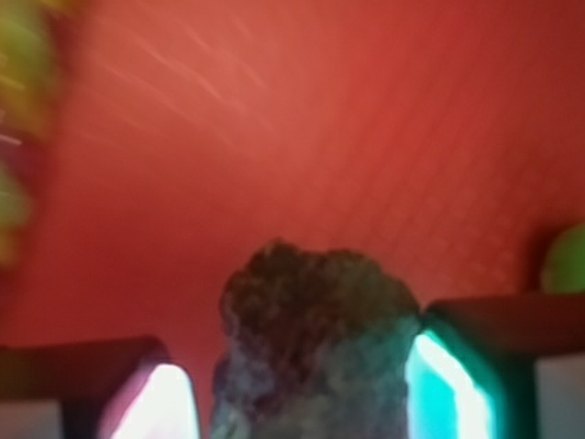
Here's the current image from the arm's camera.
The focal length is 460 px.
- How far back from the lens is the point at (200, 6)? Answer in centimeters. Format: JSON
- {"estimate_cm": 10.6}
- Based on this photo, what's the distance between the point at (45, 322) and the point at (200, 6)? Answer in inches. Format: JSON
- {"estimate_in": 3.4}
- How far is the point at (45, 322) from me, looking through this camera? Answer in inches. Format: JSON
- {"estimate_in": 4.4}
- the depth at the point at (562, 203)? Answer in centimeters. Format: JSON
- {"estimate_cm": 14.2}
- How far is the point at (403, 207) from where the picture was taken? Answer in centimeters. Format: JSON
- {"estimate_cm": 12.9}
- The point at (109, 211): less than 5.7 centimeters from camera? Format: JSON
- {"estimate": false}
